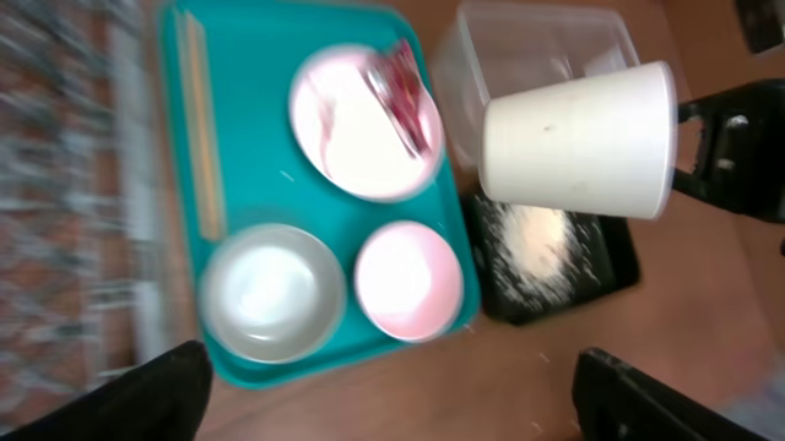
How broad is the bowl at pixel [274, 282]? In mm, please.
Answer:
approx. 124 mm
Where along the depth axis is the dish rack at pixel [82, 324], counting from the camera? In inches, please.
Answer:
approx. 12.4 in
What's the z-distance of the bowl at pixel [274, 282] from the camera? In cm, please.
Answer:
approx. 38.5 cm
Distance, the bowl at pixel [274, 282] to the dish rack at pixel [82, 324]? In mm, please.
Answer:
approx. 152 mm
